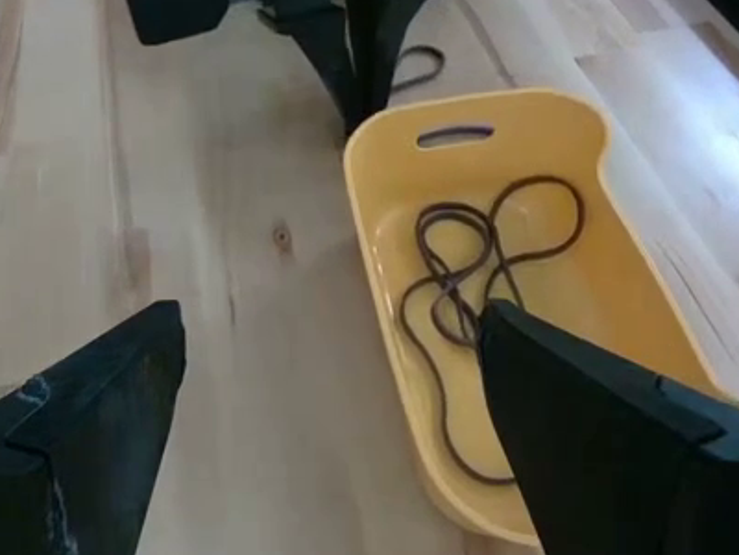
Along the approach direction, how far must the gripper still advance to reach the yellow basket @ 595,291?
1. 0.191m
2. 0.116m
2. 0.116m
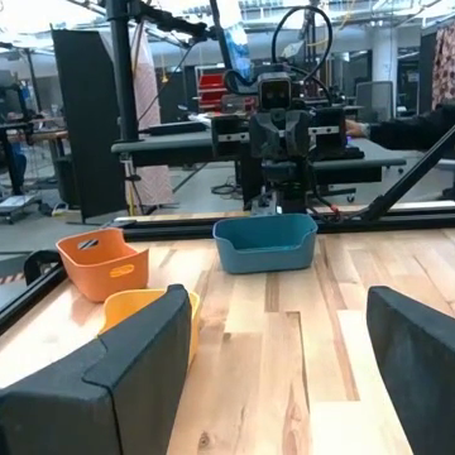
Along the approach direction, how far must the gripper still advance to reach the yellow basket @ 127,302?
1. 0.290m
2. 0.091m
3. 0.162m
1. 0.290m
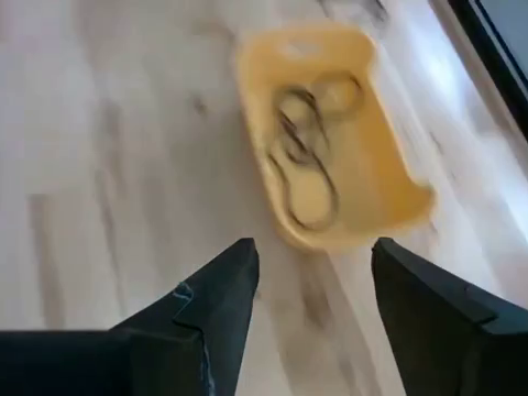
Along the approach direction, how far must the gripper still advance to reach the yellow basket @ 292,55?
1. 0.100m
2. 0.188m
2. 0.188m
